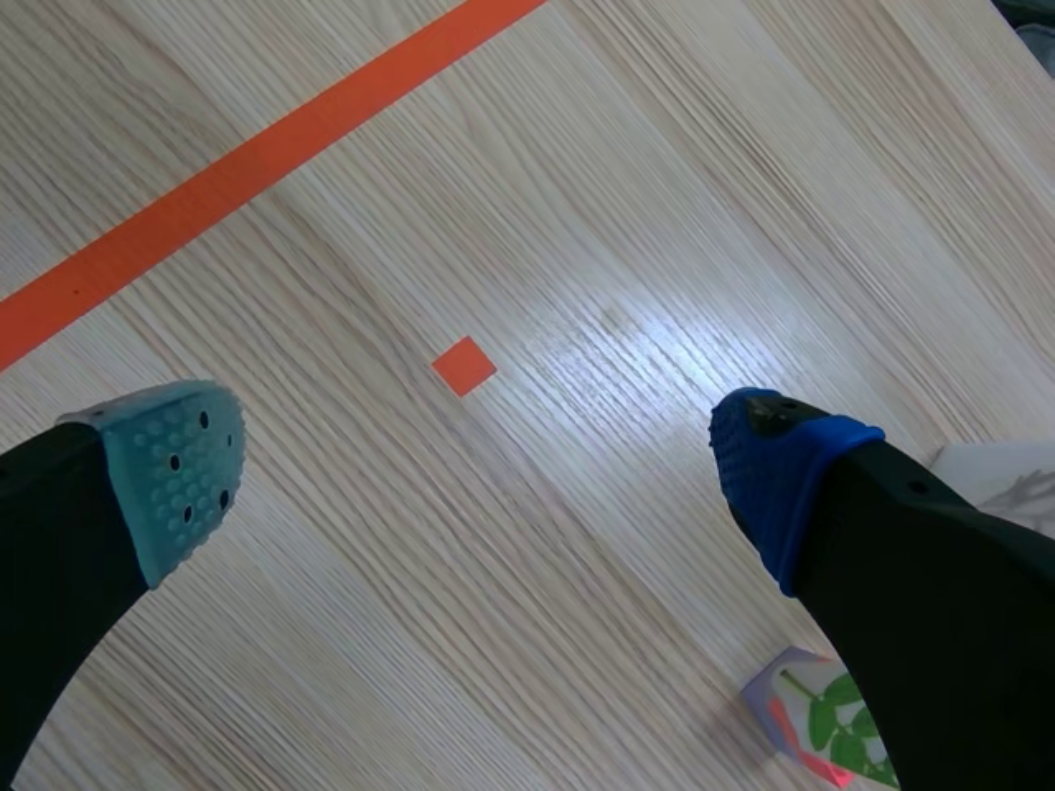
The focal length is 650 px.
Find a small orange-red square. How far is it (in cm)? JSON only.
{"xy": [464, 366], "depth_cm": 26.9}
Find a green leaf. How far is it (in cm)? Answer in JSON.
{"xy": [821, 712], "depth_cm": 24.0}
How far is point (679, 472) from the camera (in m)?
0.288
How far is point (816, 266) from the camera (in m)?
0.322
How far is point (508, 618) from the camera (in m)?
0.259
